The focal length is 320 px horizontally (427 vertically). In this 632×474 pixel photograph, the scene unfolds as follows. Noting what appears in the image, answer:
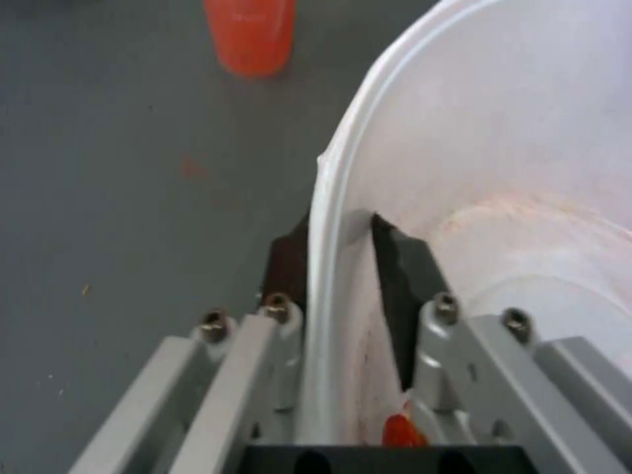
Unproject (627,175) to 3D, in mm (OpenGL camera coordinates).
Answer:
(145, 22, -147)

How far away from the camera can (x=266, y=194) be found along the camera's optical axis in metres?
0.183

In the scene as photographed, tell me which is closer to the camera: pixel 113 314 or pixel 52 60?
pixel 113 314

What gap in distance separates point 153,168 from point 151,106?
3.7 cm

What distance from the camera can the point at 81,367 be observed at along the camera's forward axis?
14.5 centimetres

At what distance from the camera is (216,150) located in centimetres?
19.1

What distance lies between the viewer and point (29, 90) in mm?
199

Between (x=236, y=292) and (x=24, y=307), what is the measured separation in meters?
0.100

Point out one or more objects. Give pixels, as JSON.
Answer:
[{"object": "red scrap", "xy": [400, 431]}]

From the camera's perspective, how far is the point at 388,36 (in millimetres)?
241

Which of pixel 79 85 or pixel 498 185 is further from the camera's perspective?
pixel 79 85

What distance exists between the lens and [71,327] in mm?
151

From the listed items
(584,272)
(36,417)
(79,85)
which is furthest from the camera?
(79,85)

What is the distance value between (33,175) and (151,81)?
0.254ft

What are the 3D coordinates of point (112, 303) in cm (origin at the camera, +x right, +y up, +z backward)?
(-9.9, -2.5, -15.6)

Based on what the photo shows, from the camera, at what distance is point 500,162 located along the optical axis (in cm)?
15.9

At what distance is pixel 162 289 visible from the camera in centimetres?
16.0

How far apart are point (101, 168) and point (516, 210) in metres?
0.230
